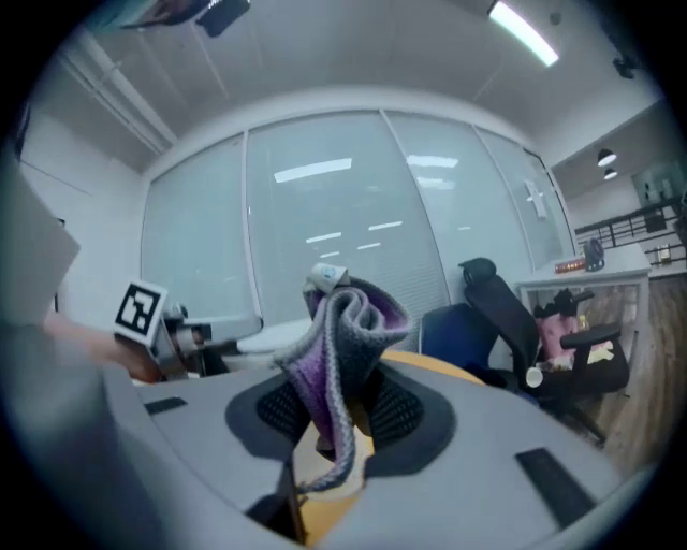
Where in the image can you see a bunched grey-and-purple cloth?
(341,345)

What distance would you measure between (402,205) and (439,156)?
654mm

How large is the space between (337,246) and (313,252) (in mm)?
134

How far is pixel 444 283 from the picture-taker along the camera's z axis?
905 mm

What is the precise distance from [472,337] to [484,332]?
9.0 cm

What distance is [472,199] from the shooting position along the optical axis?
0.998 meters

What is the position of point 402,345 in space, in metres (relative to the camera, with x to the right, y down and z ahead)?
(0.317, 0.396, 0.844)

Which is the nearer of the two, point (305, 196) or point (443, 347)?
point (443, 347)

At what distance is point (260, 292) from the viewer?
0.825 metres

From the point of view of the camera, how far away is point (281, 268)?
84.7cm

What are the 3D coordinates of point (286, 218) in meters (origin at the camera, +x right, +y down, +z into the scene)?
(-0.343, -0.325, 0.874)

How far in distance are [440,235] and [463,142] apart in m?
1.147

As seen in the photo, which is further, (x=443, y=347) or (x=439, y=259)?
(x=439, y=259)

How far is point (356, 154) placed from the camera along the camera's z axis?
3.111 feet

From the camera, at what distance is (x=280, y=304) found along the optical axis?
32.61 inches

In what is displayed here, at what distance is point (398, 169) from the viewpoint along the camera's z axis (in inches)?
37.75

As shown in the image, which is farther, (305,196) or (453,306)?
(305,196)

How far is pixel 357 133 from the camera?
97.0 centimetres
